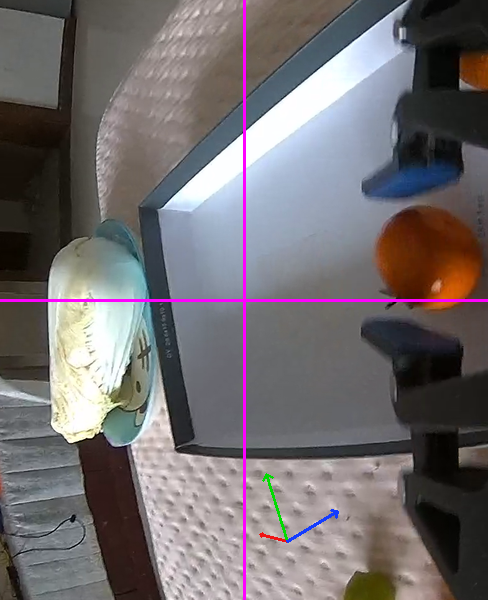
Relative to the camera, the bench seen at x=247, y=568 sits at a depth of 30 cm.
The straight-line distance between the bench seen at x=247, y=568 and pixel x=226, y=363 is 16 cm.
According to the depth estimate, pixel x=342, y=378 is 23 cm from the camera.
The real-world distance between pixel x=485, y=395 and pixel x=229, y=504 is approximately 29 cm.
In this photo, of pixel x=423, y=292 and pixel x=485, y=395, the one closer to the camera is pixel x=485, y=395.
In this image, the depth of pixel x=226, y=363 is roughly 30 cm.
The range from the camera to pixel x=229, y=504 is 32 cm.
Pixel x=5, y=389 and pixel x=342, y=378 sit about 151 cm from each other.
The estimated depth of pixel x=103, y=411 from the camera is 42 cm.
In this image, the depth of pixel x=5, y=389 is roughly 143 cm.
